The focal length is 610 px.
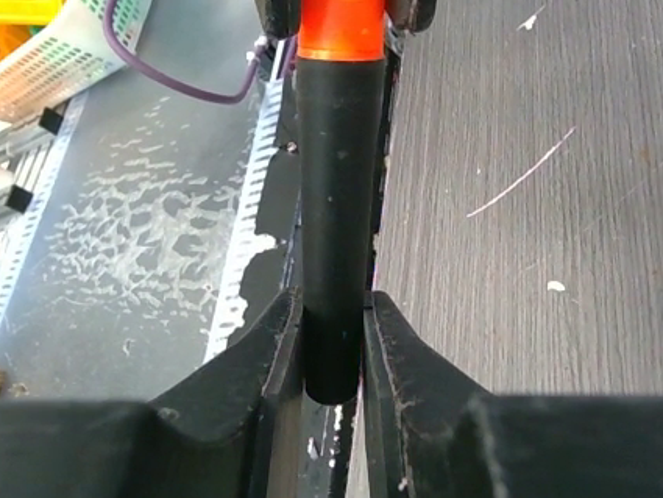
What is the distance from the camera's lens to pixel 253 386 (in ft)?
0.284

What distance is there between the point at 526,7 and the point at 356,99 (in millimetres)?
354

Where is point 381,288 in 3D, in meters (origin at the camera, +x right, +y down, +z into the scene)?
(0.032, 0.025, 0.389)

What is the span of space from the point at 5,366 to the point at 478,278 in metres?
0.503

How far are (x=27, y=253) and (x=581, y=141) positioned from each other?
1.995ft

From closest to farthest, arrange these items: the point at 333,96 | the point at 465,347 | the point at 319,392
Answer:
the point at 333,96 < the point at 319,392 < the point at 465,347

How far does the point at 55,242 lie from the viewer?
2.193 ft

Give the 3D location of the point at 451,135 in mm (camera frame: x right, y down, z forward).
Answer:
(79, -75, 400)

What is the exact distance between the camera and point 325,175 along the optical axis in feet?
0.371

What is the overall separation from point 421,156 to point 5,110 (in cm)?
66.8

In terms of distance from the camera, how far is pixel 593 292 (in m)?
0.303

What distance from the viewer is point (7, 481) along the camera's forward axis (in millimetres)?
32

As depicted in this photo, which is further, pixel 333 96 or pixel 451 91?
pixel 451 91

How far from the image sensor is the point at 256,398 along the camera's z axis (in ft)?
0.269

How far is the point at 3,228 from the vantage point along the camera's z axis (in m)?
0.770

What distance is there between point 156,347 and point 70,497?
477mm

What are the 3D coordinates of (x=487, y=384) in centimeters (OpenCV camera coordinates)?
(8.1, 7.0, 31.7)

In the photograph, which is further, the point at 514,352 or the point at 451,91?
the point at 451,91

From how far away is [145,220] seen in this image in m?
0.576

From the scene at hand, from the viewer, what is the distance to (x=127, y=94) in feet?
2.360

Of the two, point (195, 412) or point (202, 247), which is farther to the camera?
point (202, 247)

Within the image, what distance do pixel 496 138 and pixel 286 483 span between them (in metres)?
0.318

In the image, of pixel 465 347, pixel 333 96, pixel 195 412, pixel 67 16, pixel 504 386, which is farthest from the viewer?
pixel 67 16
